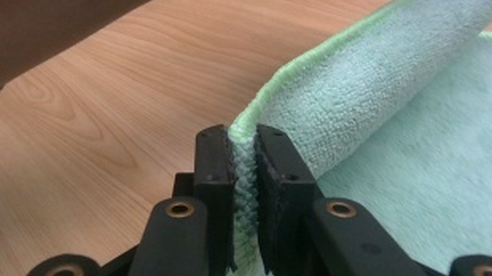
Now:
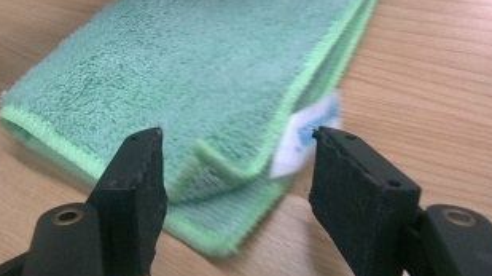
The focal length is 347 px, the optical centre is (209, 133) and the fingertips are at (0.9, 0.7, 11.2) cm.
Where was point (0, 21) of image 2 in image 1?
[142, 122]
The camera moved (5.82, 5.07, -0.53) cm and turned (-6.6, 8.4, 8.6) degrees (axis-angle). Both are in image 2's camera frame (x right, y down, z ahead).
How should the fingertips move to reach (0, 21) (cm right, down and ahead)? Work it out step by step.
Same point in image 1: (142, 122)
Lens distortion: small
With the camera's turn undone = (142, 122) rotated by (6.6, -8.4, -8.6) degrees = (83, 95)
Parallax in x = 83 − 0 = 83 px
Pixels from centre = 83 − 209 = -126 px
Depth = (focal length × move right − pixels from centre × move ahead) / parallax = (347 × 5.82 − (-126) × (-0.53)) / 83 = (2019.54 − 66.78) / 83 = 1952.76 / 83 = 23.5 cm
Right of the camera = (x − centre x) × depth / focal length = (0 − 209) × 23.5 / 347 = -14.2 cm
Down from the camera = (y − centre y) × depth / focal length = (21 − 133) × 23.5 / 347 = -7.6 cm
From the fingertips = (right, down, depth) − fingertips = (-14.2, -7.6, 23.5) − (0.9, 0.7, 11.2) = (-15.1, -8.3, 12.3) cm
Would the fingertips close on that exact spot? no
